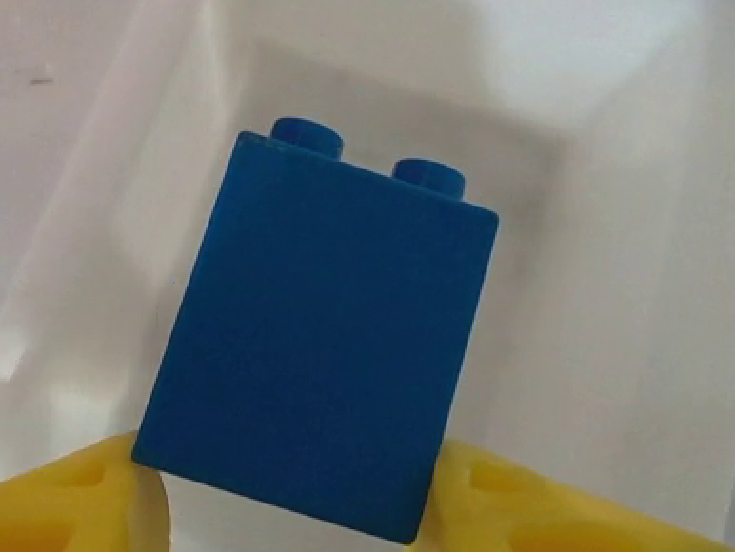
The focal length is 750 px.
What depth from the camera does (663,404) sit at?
0.150 m

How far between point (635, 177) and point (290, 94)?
0.100 metres

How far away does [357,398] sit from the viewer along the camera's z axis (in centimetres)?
8.4

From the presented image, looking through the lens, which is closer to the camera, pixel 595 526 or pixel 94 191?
pixel 595 526

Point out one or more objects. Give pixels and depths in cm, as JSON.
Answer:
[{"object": "blue plastic brick", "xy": [320, 337], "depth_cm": 8.4}]

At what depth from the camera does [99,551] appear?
6.5 centimetres

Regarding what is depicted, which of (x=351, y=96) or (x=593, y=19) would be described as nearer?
(x=593, y=19)

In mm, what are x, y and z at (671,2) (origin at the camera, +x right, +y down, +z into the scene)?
(66, -60, 168)

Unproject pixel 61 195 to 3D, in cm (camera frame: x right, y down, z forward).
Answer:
(-5.7, -1.5, 13.4)

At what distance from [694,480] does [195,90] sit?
0.126 metres

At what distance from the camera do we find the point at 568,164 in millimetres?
232

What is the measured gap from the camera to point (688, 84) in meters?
0.172

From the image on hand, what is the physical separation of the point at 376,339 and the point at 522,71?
144 mm

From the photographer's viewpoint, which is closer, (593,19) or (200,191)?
(593,19)

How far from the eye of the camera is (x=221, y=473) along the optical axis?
3.18 inches

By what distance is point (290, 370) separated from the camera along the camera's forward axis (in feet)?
0.272

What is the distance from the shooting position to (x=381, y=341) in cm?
8.5

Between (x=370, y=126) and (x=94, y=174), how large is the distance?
0.347 feet
